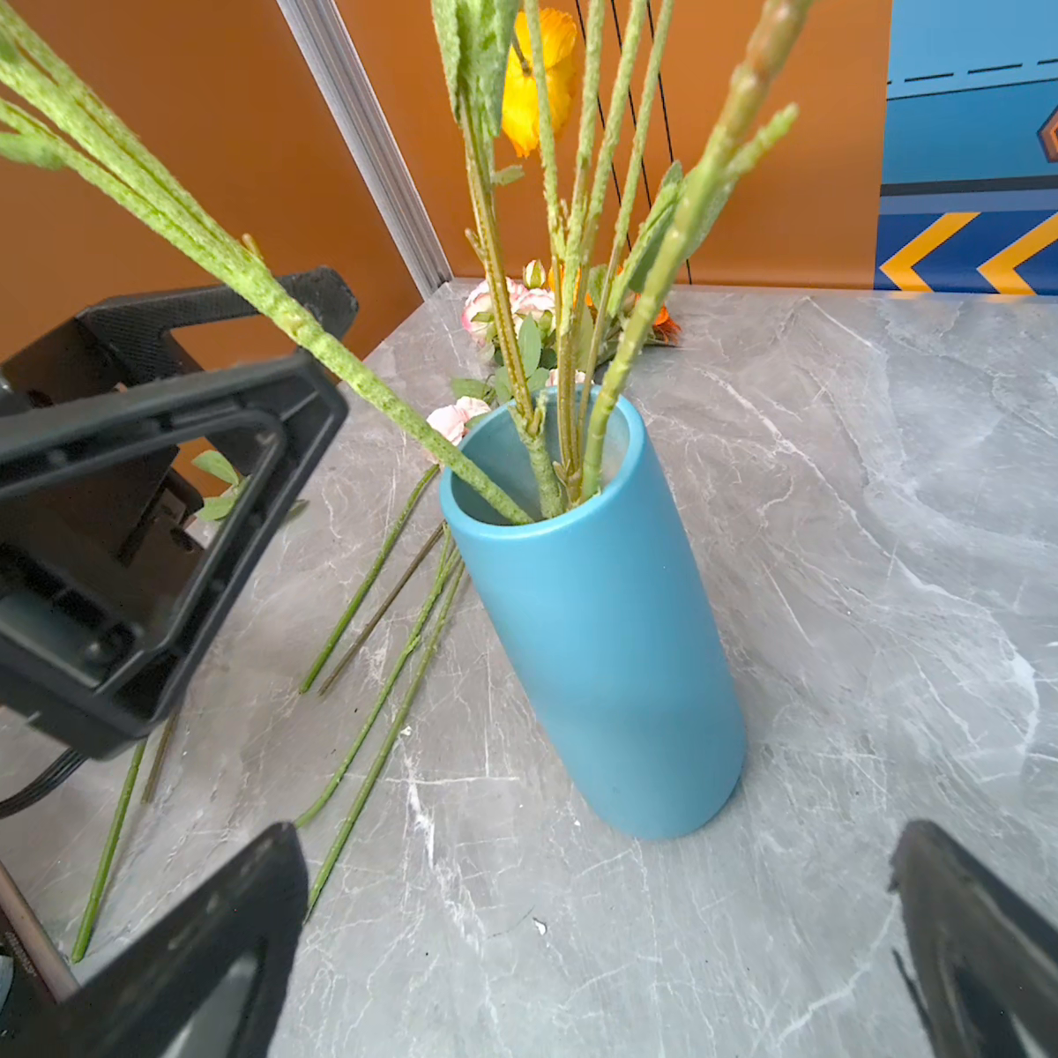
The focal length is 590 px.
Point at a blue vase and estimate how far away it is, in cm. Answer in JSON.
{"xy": [588, 585], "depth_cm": 18.5}
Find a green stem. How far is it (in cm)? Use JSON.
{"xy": [429, 655], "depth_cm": 42.4}
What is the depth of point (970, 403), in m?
0.447
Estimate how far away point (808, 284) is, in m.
0.636
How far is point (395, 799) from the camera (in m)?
0.369
